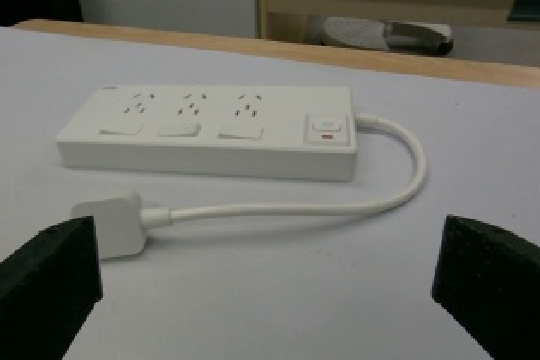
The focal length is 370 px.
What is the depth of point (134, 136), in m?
0.26
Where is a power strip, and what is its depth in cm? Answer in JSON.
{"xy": [232, 131], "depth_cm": 25.4}
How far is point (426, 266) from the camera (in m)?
0.20
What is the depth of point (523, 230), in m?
0.21
